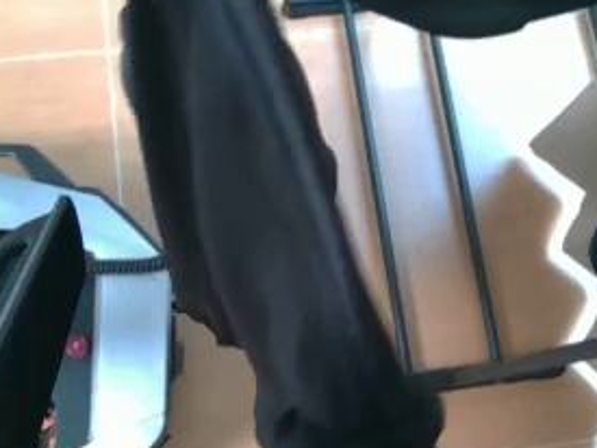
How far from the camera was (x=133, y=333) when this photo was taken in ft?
3.066

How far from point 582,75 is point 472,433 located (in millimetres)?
709

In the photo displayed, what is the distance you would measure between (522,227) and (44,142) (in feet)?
2.853

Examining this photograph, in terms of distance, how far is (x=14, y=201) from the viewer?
3.142 ft

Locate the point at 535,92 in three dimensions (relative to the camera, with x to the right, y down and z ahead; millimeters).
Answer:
(446, -247, 1334)

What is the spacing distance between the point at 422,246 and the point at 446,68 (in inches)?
13.86

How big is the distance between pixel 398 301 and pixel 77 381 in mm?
564

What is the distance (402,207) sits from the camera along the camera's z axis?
4.143 ft

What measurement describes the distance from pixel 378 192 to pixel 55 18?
0.675 meters

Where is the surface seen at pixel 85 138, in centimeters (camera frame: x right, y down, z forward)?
(-38.0, -15.2, 124.6)

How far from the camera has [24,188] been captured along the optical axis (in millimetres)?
971

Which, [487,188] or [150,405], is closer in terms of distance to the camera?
[150,405]

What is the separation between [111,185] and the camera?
122.9 cm

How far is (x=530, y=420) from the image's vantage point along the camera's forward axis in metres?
1.173

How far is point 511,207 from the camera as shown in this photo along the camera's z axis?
4.184ft

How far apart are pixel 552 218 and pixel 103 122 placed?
0.832 metres

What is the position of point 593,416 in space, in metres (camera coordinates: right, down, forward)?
(0.505, 0.329, 1.177)

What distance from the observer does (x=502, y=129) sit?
4.305 feet

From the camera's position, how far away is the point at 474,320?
1.214 metres
